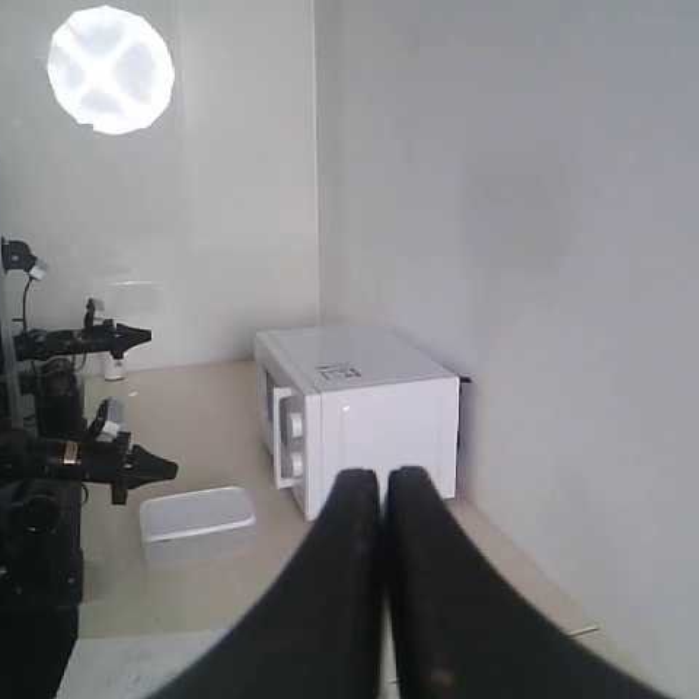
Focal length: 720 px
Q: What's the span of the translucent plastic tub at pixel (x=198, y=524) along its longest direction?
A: Approximately 18 cm.
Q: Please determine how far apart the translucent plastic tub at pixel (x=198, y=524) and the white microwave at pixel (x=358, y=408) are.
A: Estimated: 32 cm.
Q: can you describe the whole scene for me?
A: a white microwave sits on a pale tabletop against a plain wall, with a clear lidded container in front of it. black robot arms with pointed grippers reach in from the left, and the dark, blurry fingers of the camera's own gripper stick up from the bottom. a bright round light shows on the shiny back wall.
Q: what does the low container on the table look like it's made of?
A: it looks like see-through plastic.
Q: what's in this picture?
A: it's a gripper's view of a tabletop with a white microwave, a clear container and some black robot arms on the left.
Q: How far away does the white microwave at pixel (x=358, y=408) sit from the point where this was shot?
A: 124 cm, roughly.
